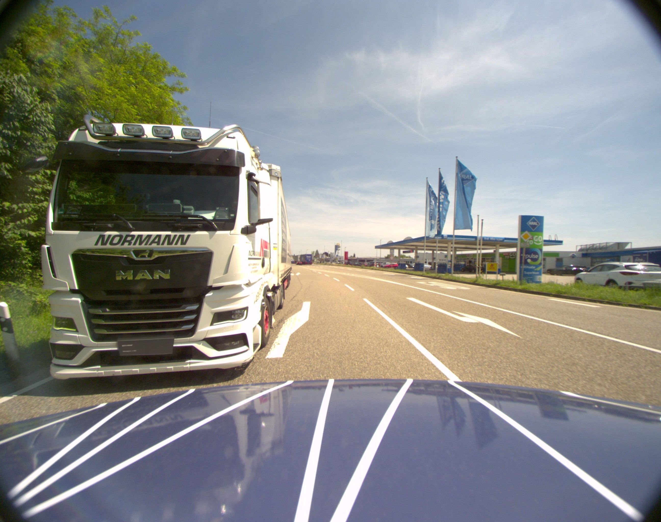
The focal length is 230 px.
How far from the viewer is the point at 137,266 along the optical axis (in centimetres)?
281

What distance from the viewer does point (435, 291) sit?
12.2m

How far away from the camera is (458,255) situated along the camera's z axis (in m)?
57.6

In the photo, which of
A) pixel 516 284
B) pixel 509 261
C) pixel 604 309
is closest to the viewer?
pixel 604 309

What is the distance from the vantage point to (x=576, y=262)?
3838 centimetres

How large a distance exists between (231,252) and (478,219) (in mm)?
17916

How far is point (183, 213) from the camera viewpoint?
162 inches

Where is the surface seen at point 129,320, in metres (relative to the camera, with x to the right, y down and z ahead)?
(-2.50, 0.71, 2.88)

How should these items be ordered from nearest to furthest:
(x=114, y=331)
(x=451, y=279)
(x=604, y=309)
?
(x=114, y=331) → (x=604, y=309) → (x=451, y=279)

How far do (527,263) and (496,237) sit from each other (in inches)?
1036

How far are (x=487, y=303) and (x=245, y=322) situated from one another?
8.94 m

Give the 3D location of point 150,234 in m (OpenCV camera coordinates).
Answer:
(-2.26, -0.36, 2.88)

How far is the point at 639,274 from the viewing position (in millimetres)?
10792

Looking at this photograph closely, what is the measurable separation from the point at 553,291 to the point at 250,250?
12923mm

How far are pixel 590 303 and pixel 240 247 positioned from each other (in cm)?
1186

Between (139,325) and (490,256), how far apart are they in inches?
2263

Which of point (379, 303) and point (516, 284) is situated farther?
point (516, 284)

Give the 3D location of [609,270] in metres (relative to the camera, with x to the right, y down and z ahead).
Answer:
(14.62, 0.36, 12.22)

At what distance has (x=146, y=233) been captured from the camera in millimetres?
2932

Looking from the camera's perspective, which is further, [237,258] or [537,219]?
[537,219]

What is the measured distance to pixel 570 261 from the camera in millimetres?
38619

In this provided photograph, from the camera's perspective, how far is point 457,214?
18.9 metres

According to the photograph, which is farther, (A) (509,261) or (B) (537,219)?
(A) (509,261)
